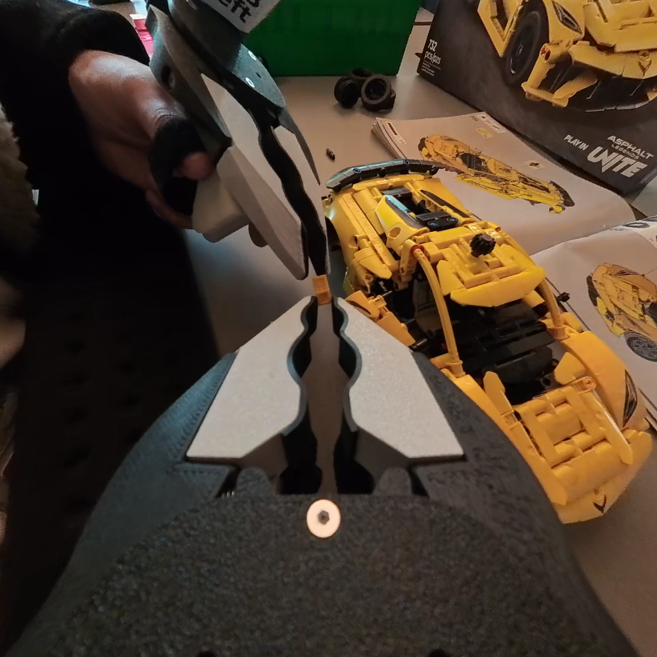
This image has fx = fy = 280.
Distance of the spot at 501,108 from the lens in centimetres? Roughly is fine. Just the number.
40
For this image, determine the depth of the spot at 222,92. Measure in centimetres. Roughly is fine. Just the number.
13
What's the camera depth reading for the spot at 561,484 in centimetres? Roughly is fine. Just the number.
14
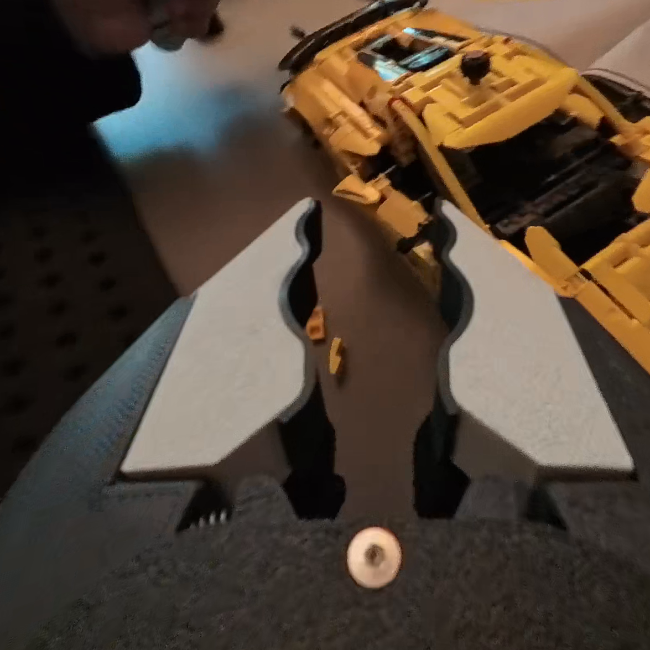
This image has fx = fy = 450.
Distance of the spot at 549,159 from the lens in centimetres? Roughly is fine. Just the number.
17
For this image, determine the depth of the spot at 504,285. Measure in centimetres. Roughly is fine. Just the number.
9
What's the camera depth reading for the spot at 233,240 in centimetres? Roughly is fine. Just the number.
26
